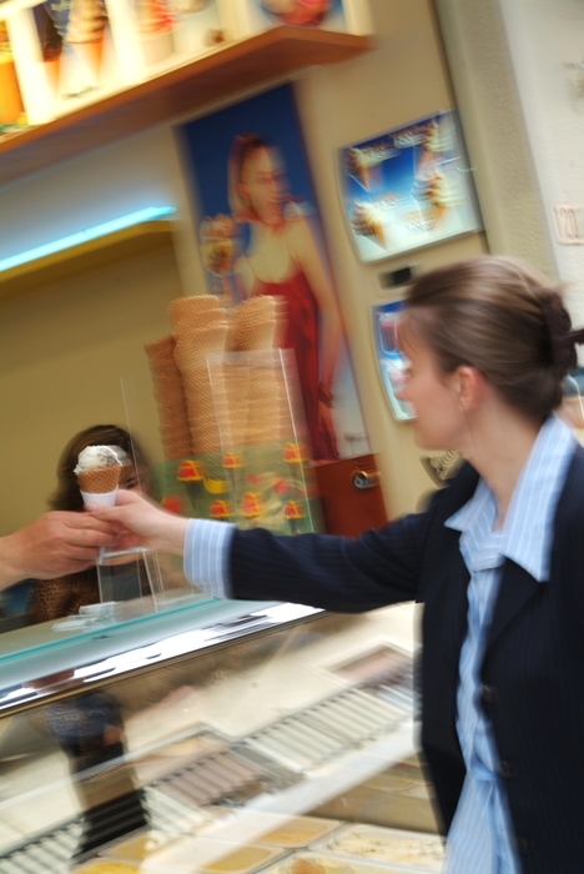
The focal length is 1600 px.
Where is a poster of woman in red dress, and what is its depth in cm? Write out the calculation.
Location: (278, 251)
Opposite edges: (230, 109), (346, 453)
Apparent span = √((346 - 230)² + (453 - 109)²) = 363 px
Actual span ≈ 105.0 cm
Distance from the camera = focal length · actual span / apparent span = 1600 · 105.0 / 363 = 462.8 cm
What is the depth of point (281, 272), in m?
4.647
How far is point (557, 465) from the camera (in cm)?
235.3
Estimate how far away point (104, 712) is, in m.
2.609
